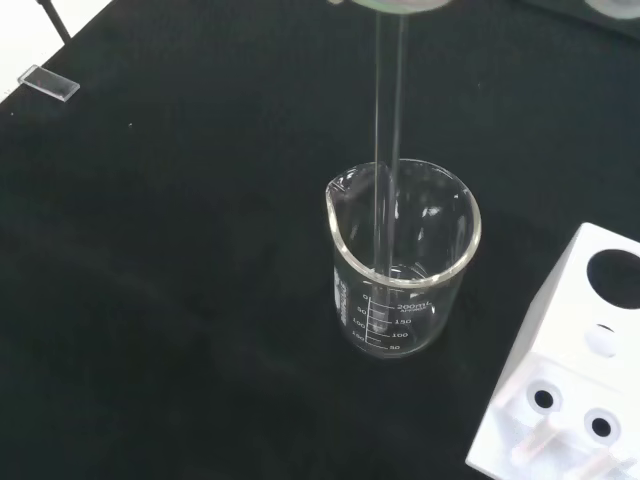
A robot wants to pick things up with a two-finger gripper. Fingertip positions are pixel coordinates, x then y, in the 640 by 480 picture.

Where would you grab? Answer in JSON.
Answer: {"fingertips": [[305, 233], [488, 261]]}

